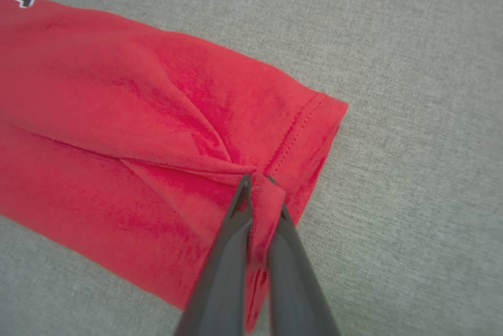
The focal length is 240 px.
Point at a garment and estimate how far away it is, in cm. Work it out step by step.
Position in the image: (111, 120)
Edges: (60, 243), (150, 26)
Apparent span = √((150 − 60)² + (243 − 26)²) = 235 px
Real span ≈ 13.6 cm
Depth = focal length × real span / apparent span = 240 × 13.6 / 235 = 13.9 cm
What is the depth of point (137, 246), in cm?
12.7
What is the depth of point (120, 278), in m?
0.129
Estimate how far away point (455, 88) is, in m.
0.129
